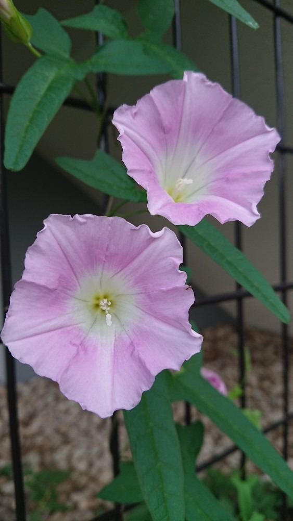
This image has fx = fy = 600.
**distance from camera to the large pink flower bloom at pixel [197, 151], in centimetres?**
19.8 cm

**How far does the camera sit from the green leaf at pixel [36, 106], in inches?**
7.8 in

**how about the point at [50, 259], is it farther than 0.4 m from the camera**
no

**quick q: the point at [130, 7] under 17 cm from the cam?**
no

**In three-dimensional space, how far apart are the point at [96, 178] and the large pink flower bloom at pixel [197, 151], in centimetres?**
4.2 cm

